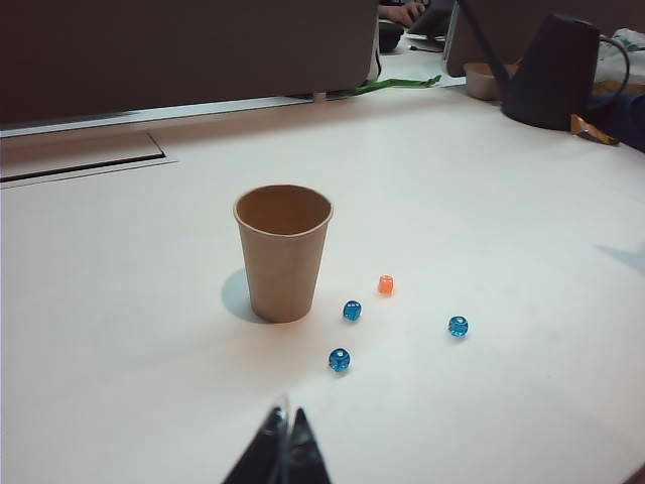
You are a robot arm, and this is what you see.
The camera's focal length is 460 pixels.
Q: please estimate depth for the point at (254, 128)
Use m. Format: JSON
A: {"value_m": 0.72}
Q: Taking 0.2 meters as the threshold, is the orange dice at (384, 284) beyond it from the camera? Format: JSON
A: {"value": true}
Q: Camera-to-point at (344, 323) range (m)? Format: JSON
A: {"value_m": 0.38}
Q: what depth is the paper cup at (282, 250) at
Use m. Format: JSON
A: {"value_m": 0.32}
